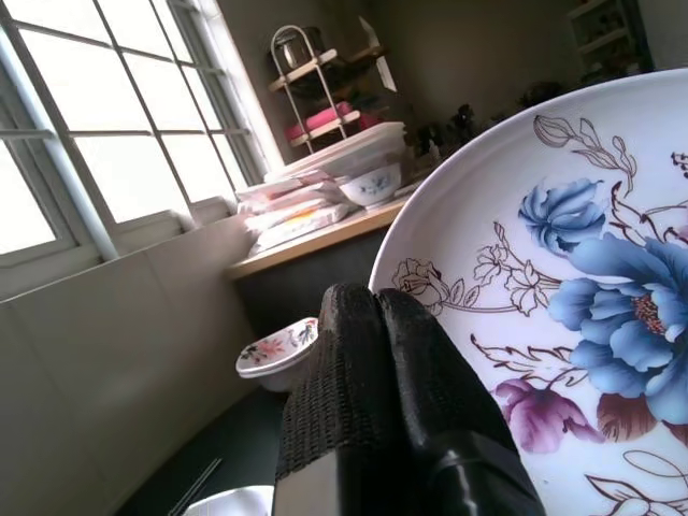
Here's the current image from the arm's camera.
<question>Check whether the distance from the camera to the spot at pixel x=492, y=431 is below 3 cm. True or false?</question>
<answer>false</answer>
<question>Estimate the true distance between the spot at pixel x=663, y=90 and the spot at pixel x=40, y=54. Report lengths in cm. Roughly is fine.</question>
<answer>About 84 cm apart.</answer>
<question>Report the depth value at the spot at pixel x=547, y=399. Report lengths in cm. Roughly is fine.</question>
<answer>14 cm or so.</answer>
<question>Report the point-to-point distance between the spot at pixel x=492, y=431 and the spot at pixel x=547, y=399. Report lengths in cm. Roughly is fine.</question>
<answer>It comes to 9 cm.</answer>
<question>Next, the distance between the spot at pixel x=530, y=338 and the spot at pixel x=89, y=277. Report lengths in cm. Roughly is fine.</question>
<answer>I'd say 54 cm.</answer>
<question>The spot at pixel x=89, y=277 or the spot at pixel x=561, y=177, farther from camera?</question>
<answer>The farther one is the spot at pixel x=89, y=277.</answer>
